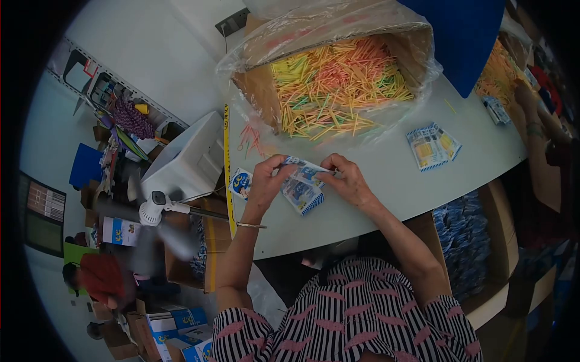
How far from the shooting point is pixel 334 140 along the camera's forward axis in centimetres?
44.2

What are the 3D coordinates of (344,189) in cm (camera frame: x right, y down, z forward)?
(7.2, 0.2, 31.9)

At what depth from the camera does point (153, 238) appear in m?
0.497

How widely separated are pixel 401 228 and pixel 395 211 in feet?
0.398

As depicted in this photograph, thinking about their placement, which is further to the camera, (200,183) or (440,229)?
(200,183)

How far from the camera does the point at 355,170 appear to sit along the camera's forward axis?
31.8cm

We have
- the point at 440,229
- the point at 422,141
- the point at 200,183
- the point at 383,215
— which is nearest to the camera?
the point at 383,215

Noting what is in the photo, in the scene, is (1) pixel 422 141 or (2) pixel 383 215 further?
(1) pixel 422 141

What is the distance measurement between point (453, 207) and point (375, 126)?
42.2 cm

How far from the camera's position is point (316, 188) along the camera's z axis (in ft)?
1.363

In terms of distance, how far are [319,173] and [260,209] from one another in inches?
5.11

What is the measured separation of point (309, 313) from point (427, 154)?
417 mm

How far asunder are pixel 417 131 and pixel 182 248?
0.804 metres

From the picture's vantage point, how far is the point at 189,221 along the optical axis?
1.100 m

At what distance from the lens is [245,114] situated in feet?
1.155

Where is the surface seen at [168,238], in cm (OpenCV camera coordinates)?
(-48.1, 17.7, 51.5)

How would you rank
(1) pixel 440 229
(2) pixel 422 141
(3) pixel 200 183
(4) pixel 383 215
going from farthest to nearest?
(3) pixel 200 183 > (1) pixel 440 229 > (2) pixel 422 141 > (4) pixel 383 215

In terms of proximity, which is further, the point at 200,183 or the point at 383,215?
the point at 200,183

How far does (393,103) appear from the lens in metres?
0.407

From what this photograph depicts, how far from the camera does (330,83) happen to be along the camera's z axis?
449 mm

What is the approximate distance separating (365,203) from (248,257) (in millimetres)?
249

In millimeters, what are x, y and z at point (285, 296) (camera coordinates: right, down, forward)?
(-61, 370, 558)

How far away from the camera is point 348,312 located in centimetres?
25.1
